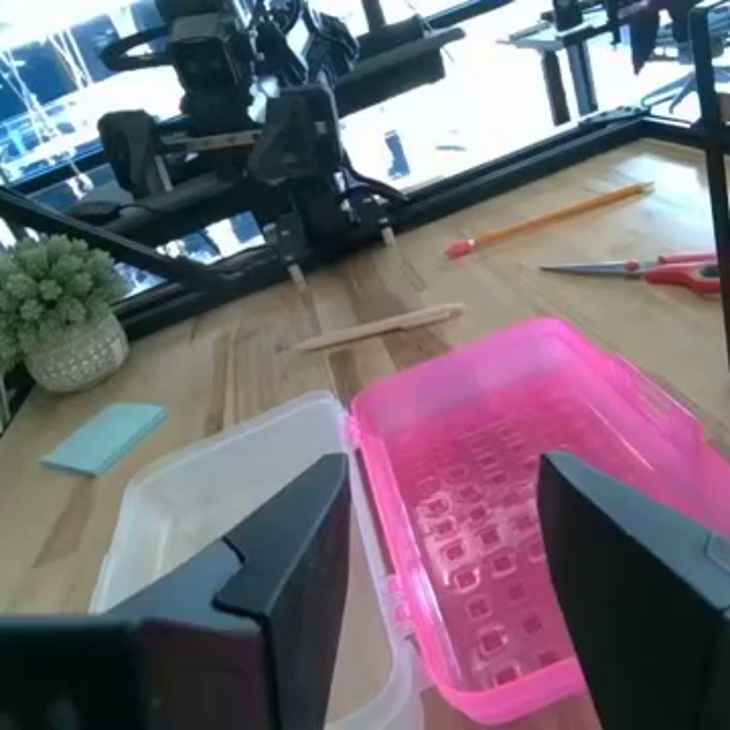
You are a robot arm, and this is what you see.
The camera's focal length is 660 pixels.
How far in front of the tool tip does the pink lid sit along the approach axis, ignoring sideways offset?
Approximately 25.7 centimetres.
Robot, how far are your fingertips from the pale wooden stick near x=441, y=313?
Approximately 40.9 centimetres.
Is the pink lid further left than the gripper is?
No.
